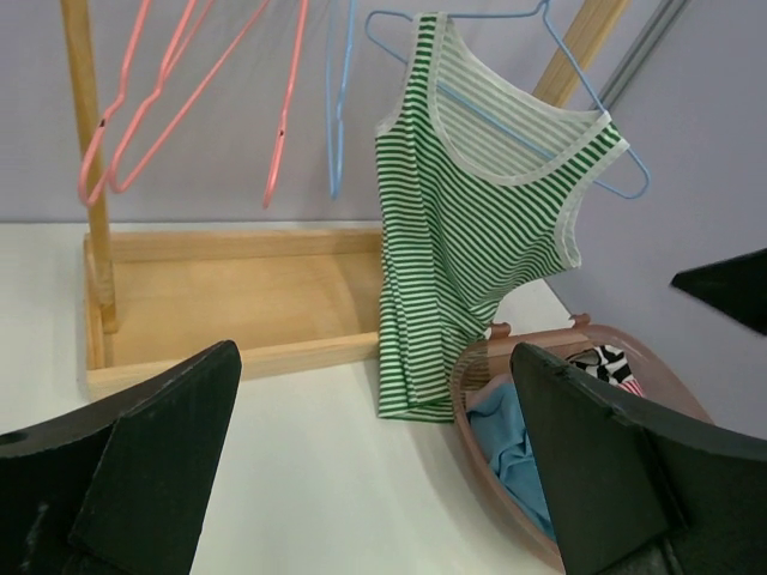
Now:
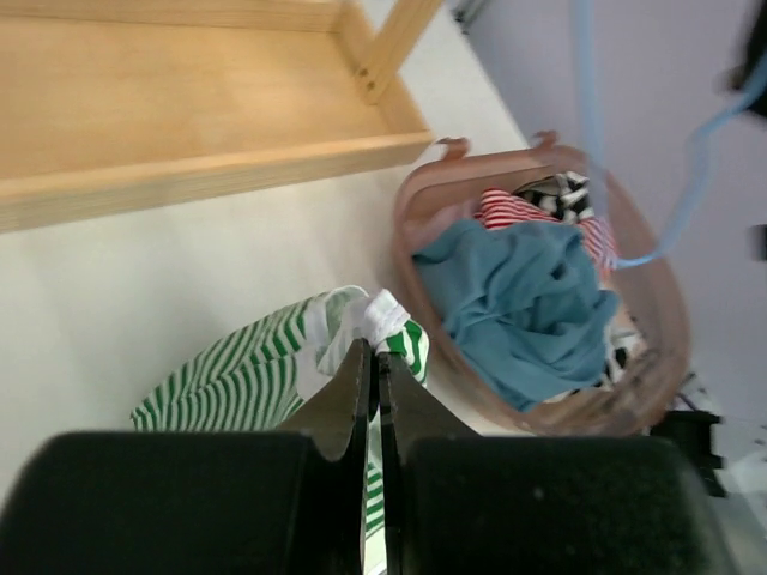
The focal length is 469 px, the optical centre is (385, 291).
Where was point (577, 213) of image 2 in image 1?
[618, 380]
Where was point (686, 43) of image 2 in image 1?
[693, 242]
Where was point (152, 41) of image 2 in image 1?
[291, 266]
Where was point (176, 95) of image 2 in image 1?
[303, 299]
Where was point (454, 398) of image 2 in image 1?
[509, 538]
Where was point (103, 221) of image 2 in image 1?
[251, 383]
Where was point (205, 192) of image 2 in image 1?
[318, 364]
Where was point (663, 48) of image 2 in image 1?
[676, 245]
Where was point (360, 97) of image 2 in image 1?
hidden
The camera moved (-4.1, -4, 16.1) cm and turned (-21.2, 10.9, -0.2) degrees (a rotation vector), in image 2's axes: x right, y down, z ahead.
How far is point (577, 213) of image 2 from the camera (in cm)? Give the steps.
Same point in image 1: (618, 380)
Lens distortion: small
With the camera's turn undone = (618, 380) rotated by (21.2, -10.9, 0.2) degrees = (514, 204)
Disparity in x = 514 - 577 = -63 px
Pixels from centre = 514 - 385 = 129 px
Depth = (focal length · move right - pixels from centre · move ahead) / disparity = (469 · (-4.1) - 129 · 16.1) / (-63) = (-1922.9 - 2076.9) / (-63) = -3999.8 / (-63) = 63.5 cm
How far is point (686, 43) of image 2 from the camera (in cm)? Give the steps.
Same point in image 1: (693, 242)
Lens distortion: small
With the camera's turn undone = (693, 242) rotated by (21.2, -10.9, 0.2) degrees = (603, 67)
Disparity in x = 603 - 686 = -83 px
Pixels from centre = 603 - 385 = 218 px
Depth = (focal length · move right - pixels from centre · move ahead) / disparity = (469 · (-4.1) - 218 · 16.1) / (-83) = (-1922.9 - 3509.8) / (-83) = -5432.7 / (-83) = 65.5 cm
